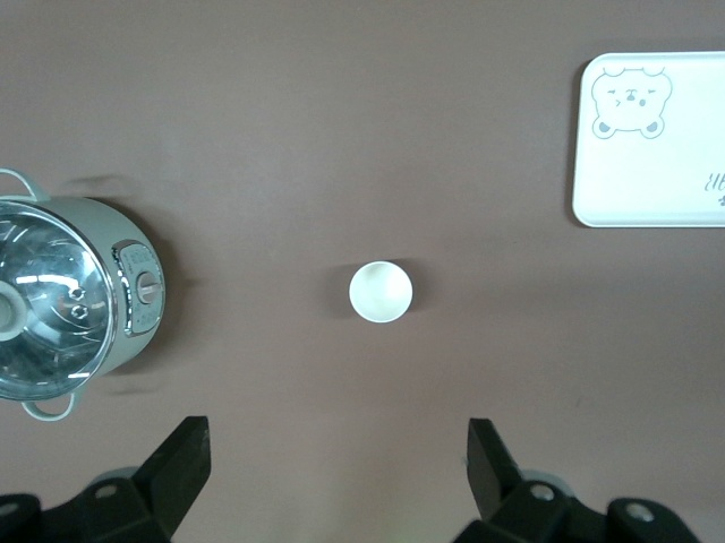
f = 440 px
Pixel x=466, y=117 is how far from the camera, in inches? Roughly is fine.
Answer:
23 in
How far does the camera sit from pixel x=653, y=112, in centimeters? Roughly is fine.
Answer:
57 cm
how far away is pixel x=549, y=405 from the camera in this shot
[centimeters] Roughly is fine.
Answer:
65 cm
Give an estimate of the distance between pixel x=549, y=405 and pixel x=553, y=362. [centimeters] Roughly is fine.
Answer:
7 cm
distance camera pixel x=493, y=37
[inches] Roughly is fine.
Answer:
22 in
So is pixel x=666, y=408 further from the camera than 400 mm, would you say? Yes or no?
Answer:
yes
